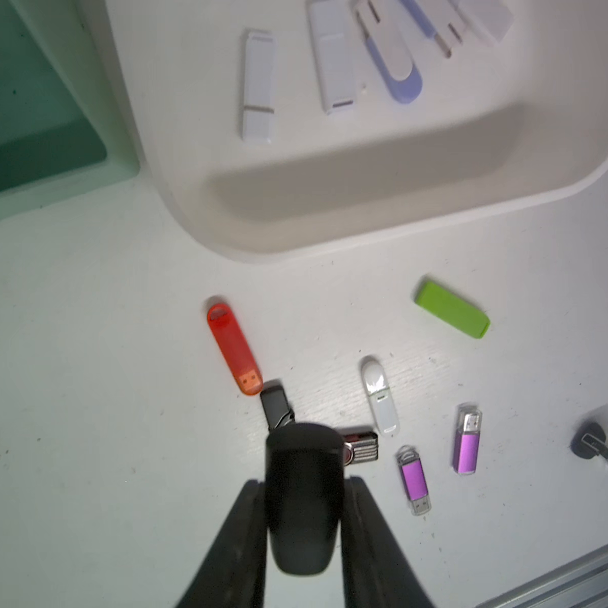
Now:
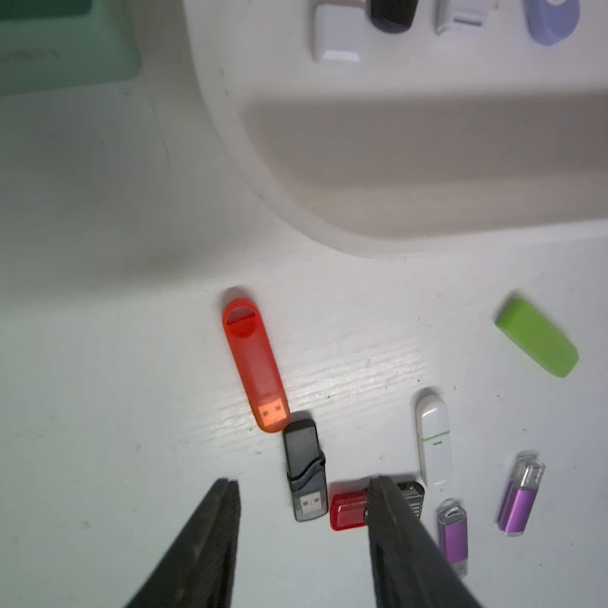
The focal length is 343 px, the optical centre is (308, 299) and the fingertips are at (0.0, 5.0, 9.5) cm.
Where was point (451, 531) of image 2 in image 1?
[409, 471]
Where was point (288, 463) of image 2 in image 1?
[267, 419]
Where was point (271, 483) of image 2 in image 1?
[258, 435]
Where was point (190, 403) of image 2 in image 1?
[193, 379]
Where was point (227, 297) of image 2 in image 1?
[209, 303]
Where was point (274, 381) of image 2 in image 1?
[248, 358]
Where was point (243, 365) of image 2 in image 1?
[225, 349]
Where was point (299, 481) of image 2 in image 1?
[276, 430]
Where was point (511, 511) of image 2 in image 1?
[460, 453]
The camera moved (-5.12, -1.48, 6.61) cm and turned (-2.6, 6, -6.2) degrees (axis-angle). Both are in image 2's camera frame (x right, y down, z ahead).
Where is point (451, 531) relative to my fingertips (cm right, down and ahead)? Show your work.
In image 1: (409, 471)
Lens distortion: small
Corrected for the turn = (409, 471) rotated by (2.6, -6, 6.2) degrees = (352, 456)
Parallax in x = 352 − 451 = -99 px
Pixels from centre = 352 − 308 = 44 px
Depth = (focal length × move right − pixels from centre × move ahead) / parallax = (343 × (-5.12) − 44 × 6.61) / (-99) = (-1756.16 − 290.84) / (-99) = -2047 / (-99) = 20.7 cm
Right of the camera ≈ 8.7 cm
Down from the camera ≈ 13.2 cm
From the fingertips = (right, down, depth) − fingertips = (8.7, 13.2, 20.7) − (0.0, 5.0, 9.5) = (8.7, 8.2, 11.2) cm
Between the fingers? no
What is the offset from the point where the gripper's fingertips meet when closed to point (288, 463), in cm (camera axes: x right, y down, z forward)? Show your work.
In image 1: (267, 419)
Lens distortion: small
Corrected for the turn = (267, 419) rotated by (2.6, -6, 6.2) degrees = (219, 397)
Parallax in x = 219 − 288 = -69 px
Pixels from centre = 219 − 308 = -89 px
Depth = (focal length × move right − pixels from centre × move ahead) / parallax = (343 × (-5.12) − (-89) × 6.61) / (-69) = (-1756.16 − (-588.29)) / (-69) = -1167.87 / (-69) = 16.9 cm
Right of the camera ≈ -1.0 cm
Down from the camera ≈ 7.6 cm
From the fingertips = (right, down, depth) − fingertips = (-1.0, 7.6, 16.9) − (0.0, 5.0, 9.5) = (-1.0, 2.6, 7.4) cm
Between the fingers? no
